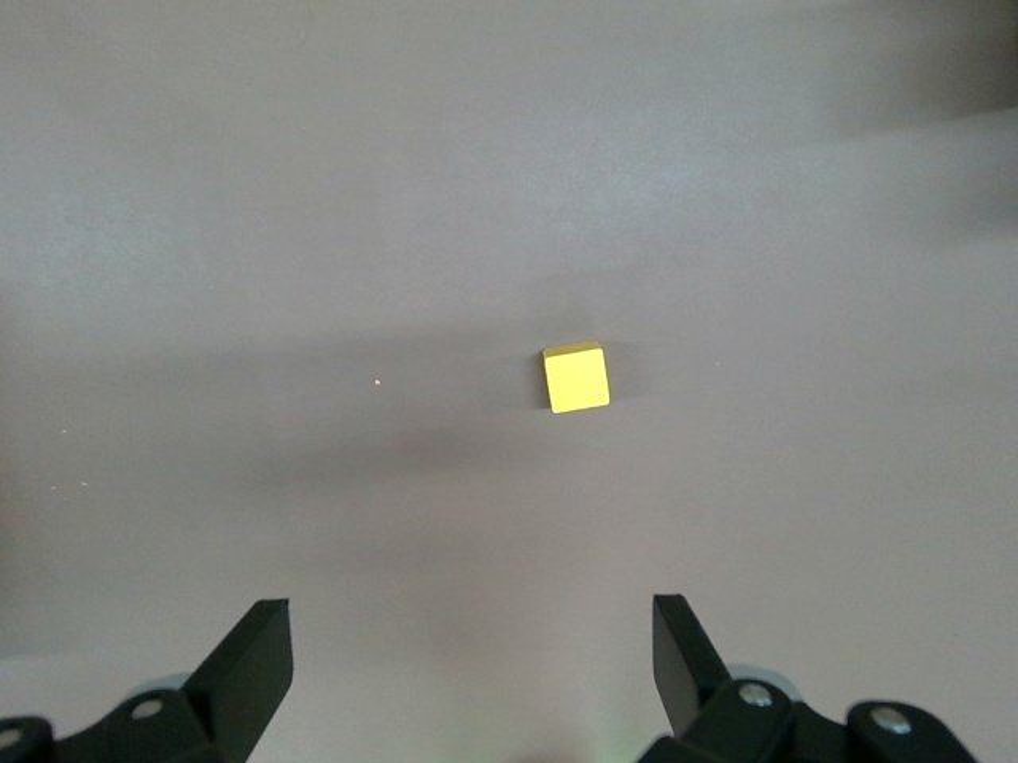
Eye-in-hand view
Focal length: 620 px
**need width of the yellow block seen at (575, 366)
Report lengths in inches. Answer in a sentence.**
To fit around the yellow block seen at (575, 366), the fingers should spread 2.0 inches.

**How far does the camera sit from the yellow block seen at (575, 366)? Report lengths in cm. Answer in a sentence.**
The estimated depth of the yellow block seen at (575, 366) from the camera is 52.0 centimetres.

